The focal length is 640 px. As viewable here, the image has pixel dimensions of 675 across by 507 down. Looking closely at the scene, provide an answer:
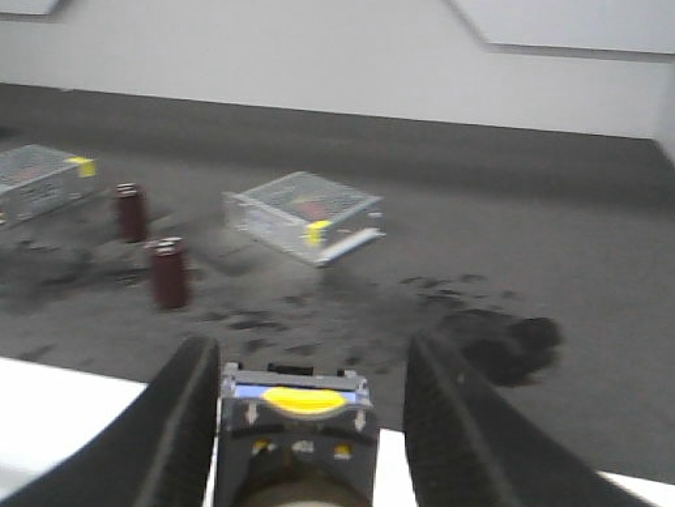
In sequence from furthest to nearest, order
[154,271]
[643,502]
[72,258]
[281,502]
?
[72,258], [154,271], [281,502], [643,502]

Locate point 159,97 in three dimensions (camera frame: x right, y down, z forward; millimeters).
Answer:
(-313, -275, 1114)

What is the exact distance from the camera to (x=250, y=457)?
0.108 m

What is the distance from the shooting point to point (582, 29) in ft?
3.027

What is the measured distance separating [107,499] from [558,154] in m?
0.921

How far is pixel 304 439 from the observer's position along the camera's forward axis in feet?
0.361

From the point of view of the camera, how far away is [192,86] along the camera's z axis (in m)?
1.099

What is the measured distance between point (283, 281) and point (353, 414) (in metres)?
0.461

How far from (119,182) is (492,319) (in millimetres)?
467

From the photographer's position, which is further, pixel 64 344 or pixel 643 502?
pixel 64 344

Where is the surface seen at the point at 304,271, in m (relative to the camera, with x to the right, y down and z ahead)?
(-0.030, 0.016, 0.589)

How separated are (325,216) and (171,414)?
1.731 ft

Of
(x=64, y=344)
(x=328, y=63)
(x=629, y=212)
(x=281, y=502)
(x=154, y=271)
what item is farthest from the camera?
(x=328, y=63)

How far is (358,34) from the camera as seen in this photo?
100.3 cm

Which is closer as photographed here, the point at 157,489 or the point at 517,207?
the point at 157,489

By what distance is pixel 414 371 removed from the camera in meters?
0.110

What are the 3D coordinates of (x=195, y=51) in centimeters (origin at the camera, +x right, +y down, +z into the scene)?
(-24.0, -34.1, 106.7)

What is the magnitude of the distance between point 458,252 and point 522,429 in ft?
1.828

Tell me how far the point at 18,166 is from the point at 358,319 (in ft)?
1.389

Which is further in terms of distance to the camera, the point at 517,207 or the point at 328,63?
the point at 328,63

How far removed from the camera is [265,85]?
107.2 cm

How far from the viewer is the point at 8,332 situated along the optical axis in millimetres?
485

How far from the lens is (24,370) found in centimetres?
41.2
